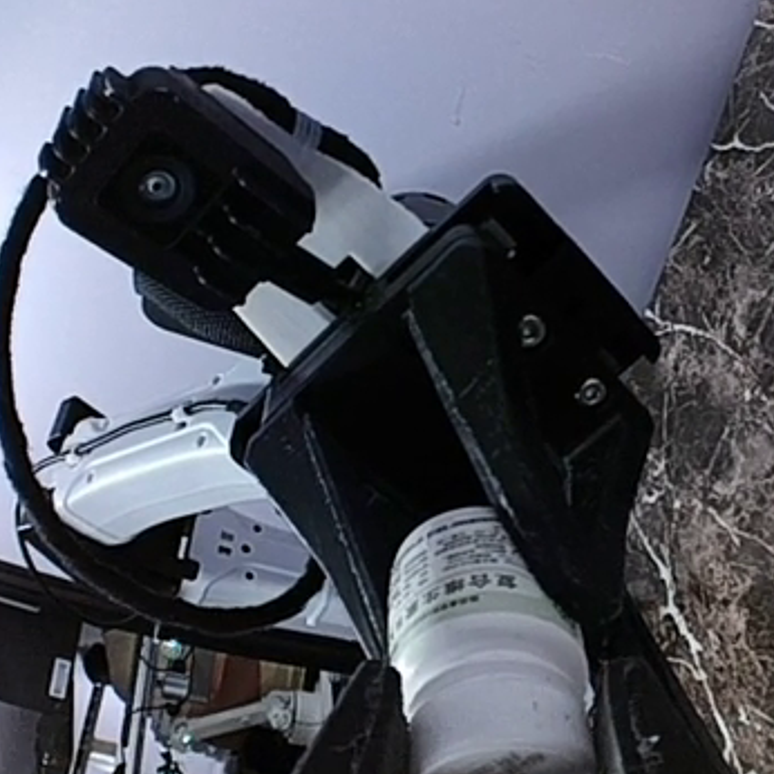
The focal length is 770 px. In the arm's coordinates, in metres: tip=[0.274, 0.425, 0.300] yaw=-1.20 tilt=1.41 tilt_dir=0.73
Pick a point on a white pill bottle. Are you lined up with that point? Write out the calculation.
White pill bottle: pixel (488, 658)
Going straight down, the gripper lands at: (502, 692)
Error right in the picture ≈ 0.001 m
Error up in the picture ≈ 0.004 m
Picture right, in the arm's axes = (cos(yaw), sin(yaw)) = (cos(-1.20), sin(-1.20)) = (0.362, -0.932)
Picture up, in the arm's axes = (-sin(yaw), cos(yaw)) = (0.932, 0.362)
Move = error right * picture right + error up * picture up = 0.001 * (0.362, -0.932) + 0.004 * (0.932, 0.362) = (0.004, 0.001) m
Goal = tip + move = (0.274, 0.425) + (0.004, 0.001) = (0.278, 0.426) m
Length of the move = sqrt(0.004^2 + 0.001^2) = 0.004 m
Lined up (within 0.02 m)? 0.004 < 0.02, so yes
